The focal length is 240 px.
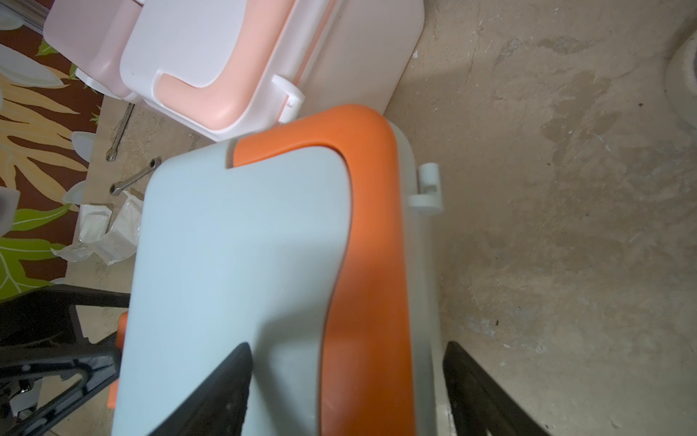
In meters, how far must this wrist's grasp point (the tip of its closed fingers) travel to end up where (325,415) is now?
0.019

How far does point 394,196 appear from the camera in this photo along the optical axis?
87mm

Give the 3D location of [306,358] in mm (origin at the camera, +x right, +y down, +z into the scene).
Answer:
(-14, 47, 88)

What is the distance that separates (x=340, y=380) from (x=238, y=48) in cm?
15.5

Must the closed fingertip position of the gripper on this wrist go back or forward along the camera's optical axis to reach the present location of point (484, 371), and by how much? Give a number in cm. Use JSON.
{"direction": "back", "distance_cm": 1.7}

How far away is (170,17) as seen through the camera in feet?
0.548

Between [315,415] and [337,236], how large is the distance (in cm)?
5.8

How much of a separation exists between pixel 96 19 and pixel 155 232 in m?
0.225

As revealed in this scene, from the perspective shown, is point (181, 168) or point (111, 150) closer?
point (181, 168)

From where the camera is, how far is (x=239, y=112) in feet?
0.451

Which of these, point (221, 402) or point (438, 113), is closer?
point (221, 402)

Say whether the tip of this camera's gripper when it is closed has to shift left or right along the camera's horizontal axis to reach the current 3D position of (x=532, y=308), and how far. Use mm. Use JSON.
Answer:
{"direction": "right", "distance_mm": 142}

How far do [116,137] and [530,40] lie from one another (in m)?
0.690

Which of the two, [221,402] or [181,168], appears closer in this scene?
[221,402]

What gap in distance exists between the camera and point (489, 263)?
20.3 centimetres

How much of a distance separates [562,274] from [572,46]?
177 millimetres

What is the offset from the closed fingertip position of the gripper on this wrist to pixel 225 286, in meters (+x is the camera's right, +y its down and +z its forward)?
(-0.055, -0.022, 0.014)

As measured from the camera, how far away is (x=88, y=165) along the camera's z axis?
22.97 inches

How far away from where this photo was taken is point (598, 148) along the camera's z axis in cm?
18.7

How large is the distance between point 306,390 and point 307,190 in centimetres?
6.8

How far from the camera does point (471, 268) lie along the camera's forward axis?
0.207 meters

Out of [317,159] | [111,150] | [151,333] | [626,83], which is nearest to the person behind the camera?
[317,159]

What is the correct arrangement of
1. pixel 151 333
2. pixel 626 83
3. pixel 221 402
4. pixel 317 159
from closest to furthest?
pixel 221 402 → pixel 317 159 → pixel 151 333 → pixel 626 83

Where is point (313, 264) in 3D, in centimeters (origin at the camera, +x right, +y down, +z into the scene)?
(-1.3, 1.7, 9.3)

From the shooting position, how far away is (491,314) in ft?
0.645

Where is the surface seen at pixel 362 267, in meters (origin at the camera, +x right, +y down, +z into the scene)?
(0.006, 0.016, 0.085)

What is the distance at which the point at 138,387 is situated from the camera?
12.3cm
